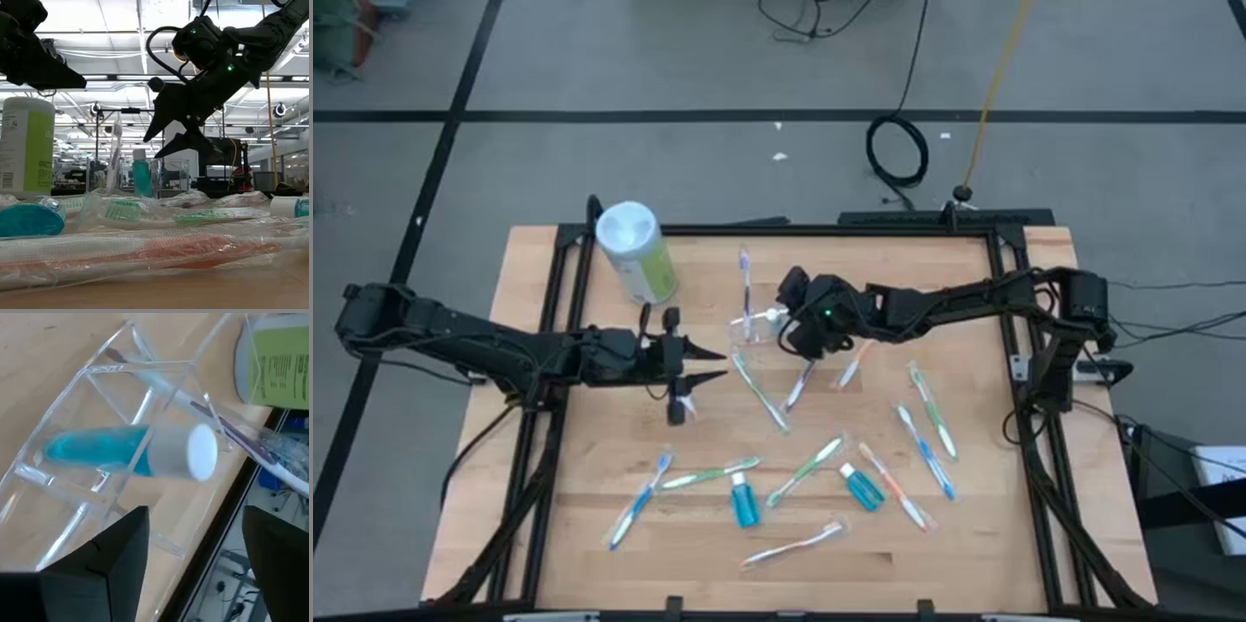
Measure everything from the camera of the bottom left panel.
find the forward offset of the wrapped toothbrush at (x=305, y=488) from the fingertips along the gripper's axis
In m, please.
0.051 meters
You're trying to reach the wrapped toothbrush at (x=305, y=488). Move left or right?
Right
